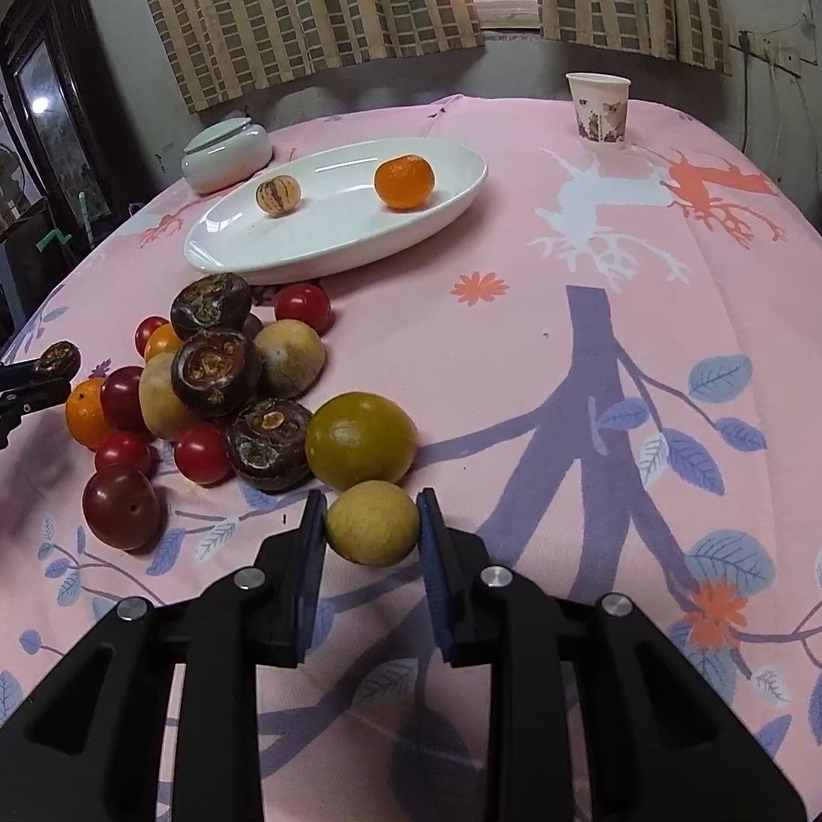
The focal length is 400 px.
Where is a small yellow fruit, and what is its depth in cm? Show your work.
Pixel: (373, 523)
Edges: (372, 480), (372, 566)
Span in the image = 566 - 480 = 86 px
Real span ≈ 2.4 cm
Distance = focal length * real span / span in the image = 400 * 2.4 / 86 = 11.2 cm
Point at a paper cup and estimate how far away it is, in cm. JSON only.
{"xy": [600, 97], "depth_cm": 27.2}
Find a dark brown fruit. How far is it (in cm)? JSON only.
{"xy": [268, 431], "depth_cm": 16.1}
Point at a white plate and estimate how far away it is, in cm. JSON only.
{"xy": [341, 227], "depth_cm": 29.6}
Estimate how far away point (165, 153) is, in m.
1.206
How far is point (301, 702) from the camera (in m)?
0.108
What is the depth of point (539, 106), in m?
0.434
